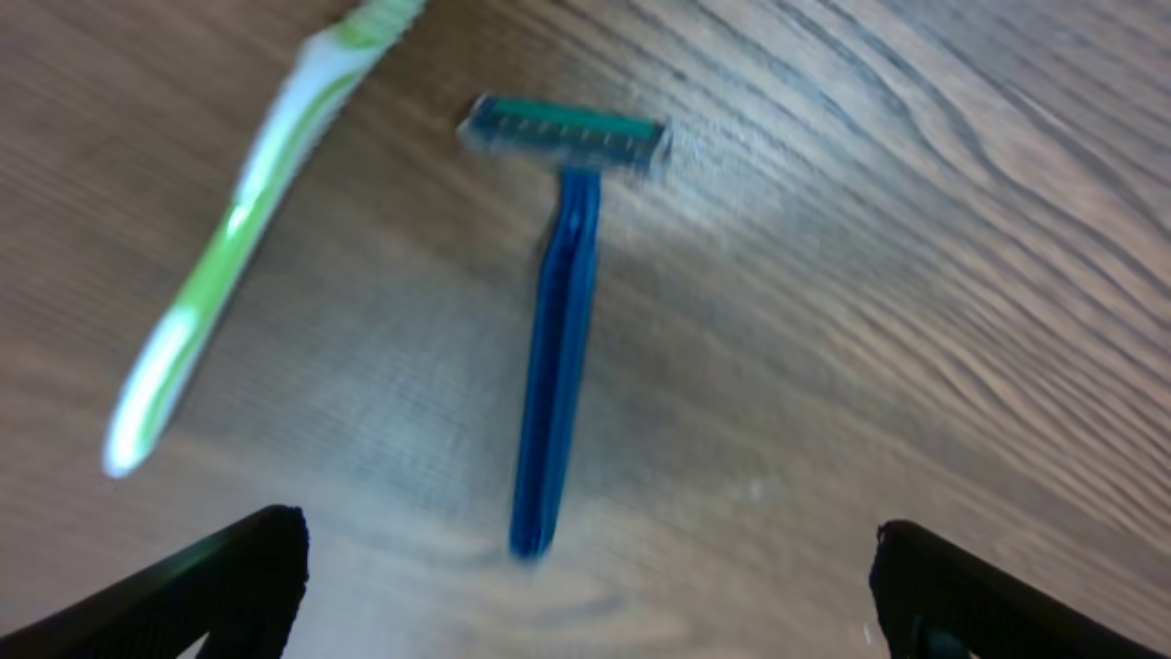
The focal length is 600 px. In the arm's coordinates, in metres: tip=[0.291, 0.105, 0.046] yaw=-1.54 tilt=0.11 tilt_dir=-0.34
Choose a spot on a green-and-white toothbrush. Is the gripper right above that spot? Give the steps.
Green-and-white toothbrush: at (343, 52)
Spot straight below the gripper: (574, 390)
Gap right in the picture ≈ -0.045 m
Gap up in the picture ≈ 0.075 m
Picture right, in the arm's axes = (cos(yaw), sin(yaw)) = (cos(-1.54), sin(-1.54)) = (0.031, -1.000)
Picture up, in the arm's axes = (-sin(yaw), cos(yaw)) = (1.000, 0.031)
Move = gap right × picture right + gap up × picture up = -0.045 × (0.031, -1.000) + 0.075 × (1.000, 0.031) = (0.074, 0.047) m
Goal = tip + move = (0.291, 0.105) + (0.074, 0.047) = (0.365, 0.152) m
Length of the move = √(0.074² + 0.047²) = 0.088 m
Lined up (within 0.02 m)? 0.088 ≥ 0.02, so no
